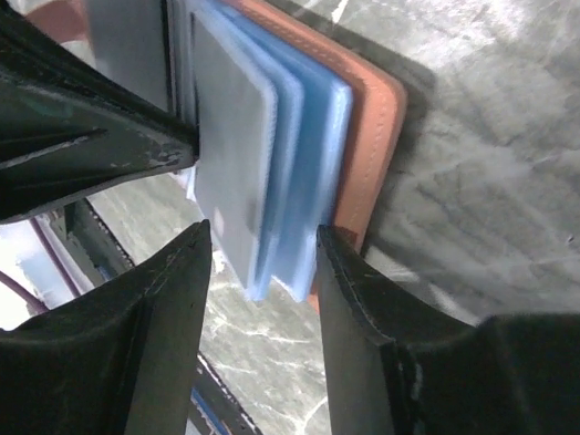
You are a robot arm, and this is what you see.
Query: How far does the camera sit from the leather at <380, 100>? No need to be exact. Tell me briefly.
Result: Roughly 11 cm.
Query: Which way to the leather at <380, 100> from the tool tip, left or right? Tell me briefly.
Result: Right!
